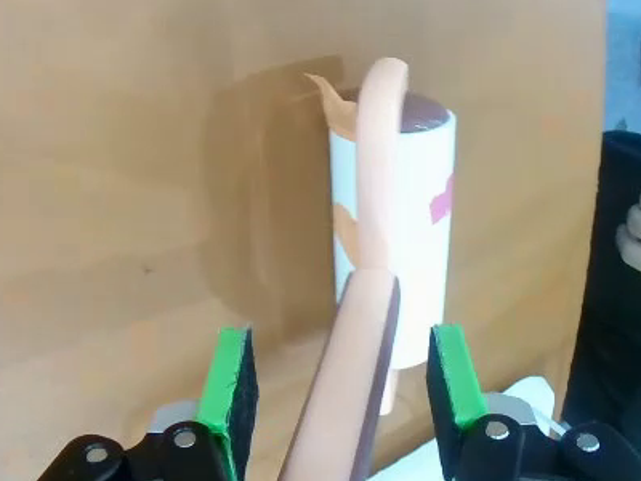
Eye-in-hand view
Q1. how far away is the point at (167, 77) from the point at (343, 7)
In cm, please. No need to be exact.
A1. roughly 7cm

Q2. So is the point at (143, 225) further from the camera than 40cm, would you say?
A2. no

Q3. Checking: how far is the point at (414, 225) from the point at (239, 193)? In cm, please. No need to be exact.
A3. roughly 6cm

